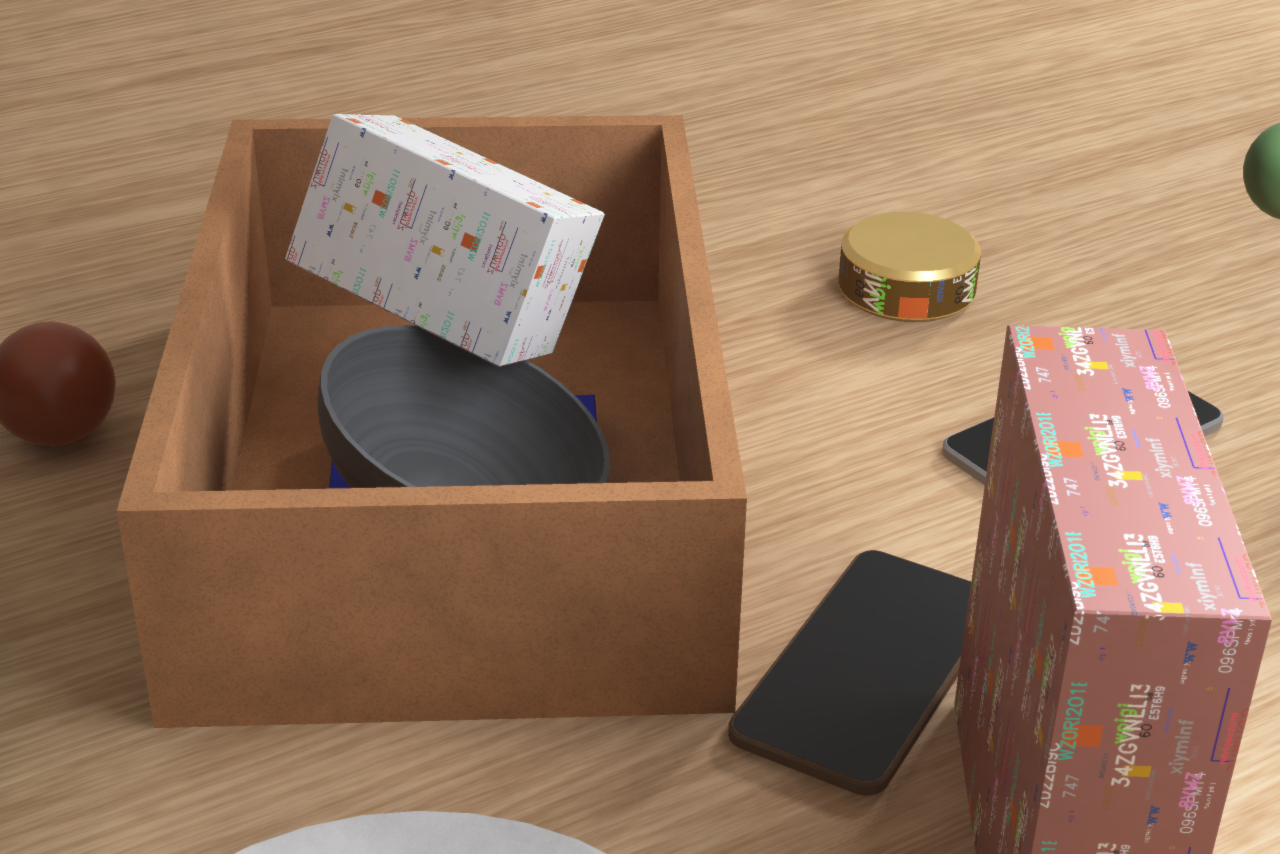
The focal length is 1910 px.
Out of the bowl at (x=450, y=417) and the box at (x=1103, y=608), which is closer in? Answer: The box.
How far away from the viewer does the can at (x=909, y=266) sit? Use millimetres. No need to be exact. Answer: Around 1138 mm.
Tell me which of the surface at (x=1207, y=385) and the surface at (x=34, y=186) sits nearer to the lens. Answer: The surface at (x=1207, y=385).
